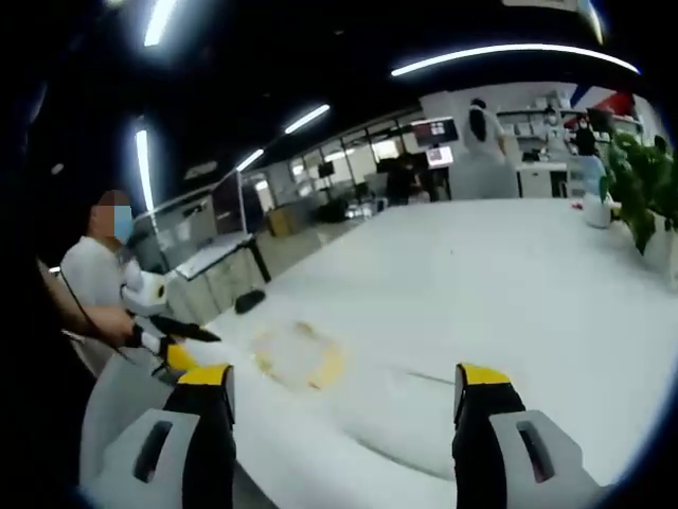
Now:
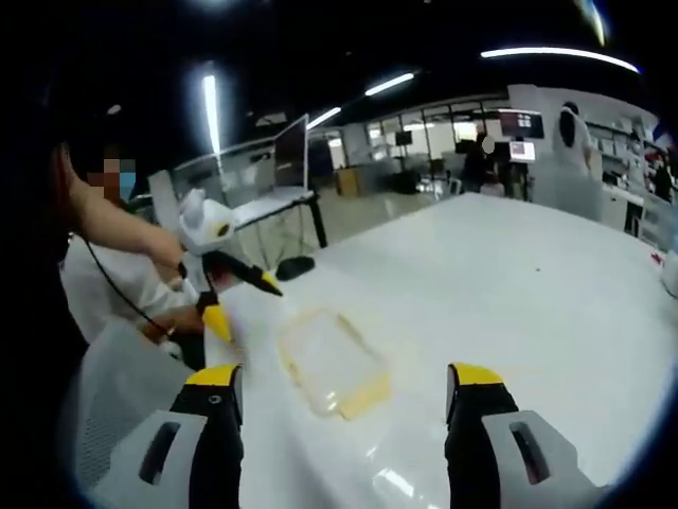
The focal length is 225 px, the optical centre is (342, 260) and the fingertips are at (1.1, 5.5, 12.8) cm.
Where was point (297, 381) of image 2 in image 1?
[273, 374]
